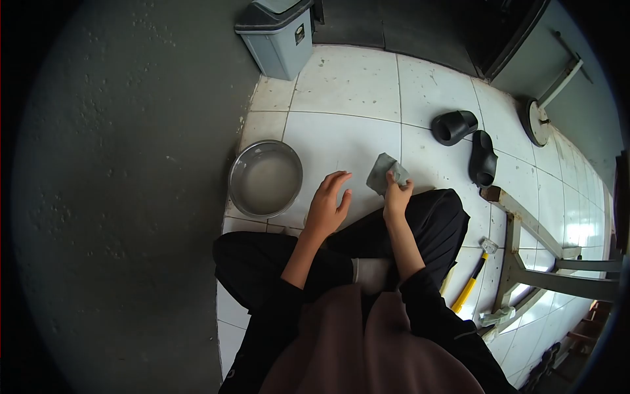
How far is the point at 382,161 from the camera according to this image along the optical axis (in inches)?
18.32

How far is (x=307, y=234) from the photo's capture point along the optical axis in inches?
14.80

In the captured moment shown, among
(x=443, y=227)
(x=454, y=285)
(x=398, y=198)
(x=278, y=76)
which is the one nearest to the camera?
(x=398, y=198)

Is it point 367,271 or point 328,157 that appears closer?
point 367,271

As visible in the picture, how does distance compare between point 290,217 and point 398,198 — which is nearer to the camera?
point 398,198

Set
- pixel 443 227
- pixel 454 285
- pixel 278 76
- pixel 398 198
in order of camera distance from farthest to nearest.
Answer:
pixel 278 76 > pixel 454 285 > pixel 443 227 > pixel 398 198

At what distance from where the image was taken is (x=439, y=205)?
1.466ft

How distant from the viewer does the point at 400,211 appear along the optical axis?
38.7 centimetres

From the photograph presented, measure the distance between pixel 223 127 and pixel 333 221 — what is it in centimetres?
45.1

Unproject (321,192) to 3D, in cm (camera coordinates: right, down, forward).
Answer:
(0.2, -1.9, 38.8)

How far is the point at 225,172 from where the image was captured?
607 millimetres

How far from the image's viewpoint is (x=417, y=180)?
59.6 cm

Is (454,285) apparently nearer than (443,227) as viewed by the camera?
No

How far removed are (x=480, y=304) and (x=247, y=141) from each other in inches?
42.08

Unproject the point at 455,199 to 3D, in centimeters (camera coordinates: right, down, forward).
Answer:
(36.3, -0.9, 45.6)

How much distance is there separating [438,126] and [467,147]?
0.146 m

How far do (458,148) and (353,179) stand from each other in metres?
0.419

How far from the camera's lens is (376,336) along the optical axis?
261 millimetres

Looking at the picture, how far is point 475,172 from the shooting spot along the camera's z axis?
54.2 cm

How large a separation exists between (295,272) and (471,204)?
0.622m

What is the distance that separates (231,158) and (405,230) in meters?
0.575

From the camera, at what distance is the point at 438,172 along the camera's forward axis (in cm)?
59.4

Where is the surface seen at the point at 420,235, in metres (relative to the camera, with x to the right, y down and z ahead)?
(0.243, 0.080, 0.445)
